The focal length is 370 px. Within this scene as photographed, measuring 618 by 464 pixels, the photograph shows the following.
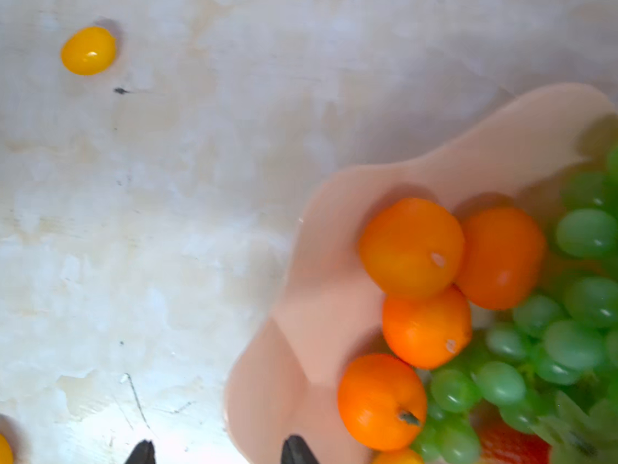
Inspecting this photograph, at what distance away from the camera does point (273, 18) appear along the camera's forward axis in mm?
248

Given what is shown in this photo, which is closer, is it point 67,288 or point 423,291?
point 423,291

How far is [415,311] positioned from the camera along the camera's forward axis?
19.3 centimetres

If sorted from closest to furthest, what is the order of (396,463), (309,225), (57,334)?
1. (309,225)
2. (396,463)
3. (57,334)

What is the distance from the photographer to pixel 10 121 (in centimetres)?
22.9

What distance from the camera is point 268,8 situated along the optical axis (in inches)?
9.79

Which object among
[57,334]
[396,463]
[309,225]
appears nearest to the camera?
[309,225]

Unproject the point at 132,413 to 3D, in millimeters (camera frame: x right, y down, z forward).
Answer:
(-114, 110, 216)

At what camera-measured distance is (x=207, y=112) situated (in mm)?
239

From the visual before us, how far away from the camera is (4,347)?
0.213 metres

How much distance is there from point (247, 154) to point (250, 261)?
64 mm

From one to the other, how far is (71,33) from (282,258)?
212mm

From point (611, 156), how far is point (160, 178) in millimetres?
218

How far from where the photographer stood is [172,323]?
0.733 ft

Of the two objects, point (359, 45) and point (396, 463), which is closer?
point (396, 463)

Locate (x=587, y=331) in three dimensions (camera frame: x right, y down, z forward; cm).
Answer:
(10.7, 3.8, 17.6)

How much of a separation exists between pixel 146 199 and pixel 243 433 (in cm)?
14.9

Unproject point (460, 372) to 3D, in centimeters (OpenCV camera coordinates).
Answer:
(7.1, 6.5, 20.1)

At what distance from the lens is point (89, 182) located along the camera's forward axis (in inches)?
9.01

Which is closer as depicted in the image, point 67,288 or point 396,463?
point 396,463

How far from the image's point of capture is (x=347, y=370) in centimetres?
20.1

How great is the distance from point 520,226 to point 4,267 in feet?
1.007

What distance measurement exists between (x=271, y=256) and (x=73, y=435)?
0.175 m
